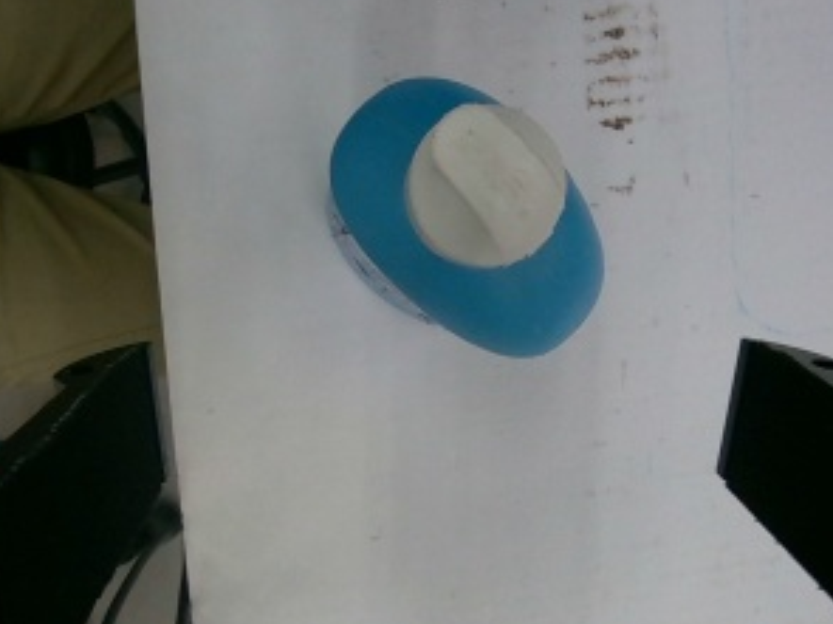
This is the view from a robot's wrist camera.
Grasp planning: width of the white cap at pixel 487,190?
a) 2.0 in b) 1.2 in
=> b)
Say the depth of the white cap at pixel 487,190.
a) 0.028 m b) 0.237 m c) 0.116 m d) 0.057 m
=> c)
